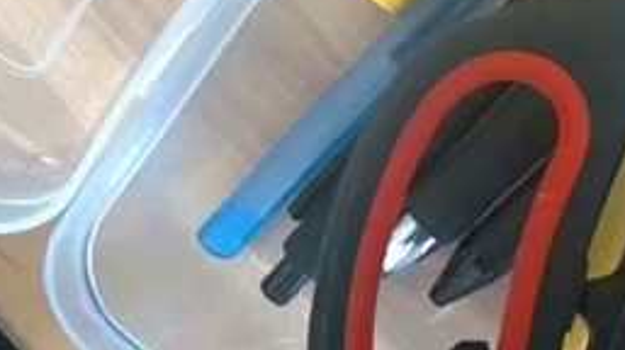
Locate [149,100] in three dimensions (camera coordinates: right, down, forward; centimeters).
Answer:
(-2.8, -1.3, 15.3)

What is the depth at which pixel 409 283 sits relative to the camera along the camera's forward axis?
14.1 cm

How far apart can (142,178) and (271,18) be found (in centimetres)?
4.0

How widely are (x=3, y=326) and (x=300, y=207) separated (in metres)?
0.074

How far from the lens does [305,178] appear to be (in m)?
0.140

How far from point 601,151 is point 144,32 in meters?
0.092

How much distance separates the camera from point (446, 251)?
0.443ft

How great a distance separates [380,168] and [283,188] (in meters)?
0.052

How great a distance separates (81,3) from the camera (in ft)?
0.504

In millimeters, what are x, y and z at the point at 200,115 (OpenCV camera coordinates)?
(-19, -10, 151)

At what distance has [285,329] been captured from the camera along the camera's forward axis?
6.06 inches

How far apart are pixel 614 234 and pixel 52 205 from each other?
0.370ft

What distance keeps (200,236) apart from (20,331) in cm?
4.9

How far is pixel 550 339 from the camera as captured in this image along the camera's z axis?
8.6 cm

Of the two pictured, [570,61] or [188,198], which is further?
[188,198]

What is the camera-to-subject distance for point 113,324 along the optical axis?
16.7cm

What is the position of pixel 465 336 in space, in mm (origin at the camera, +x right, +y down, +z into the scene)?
(28, 30, 141)

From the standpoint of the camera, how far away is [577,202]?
0.086 metres

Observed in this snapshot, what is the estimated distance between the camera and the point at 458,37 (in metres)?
0.088
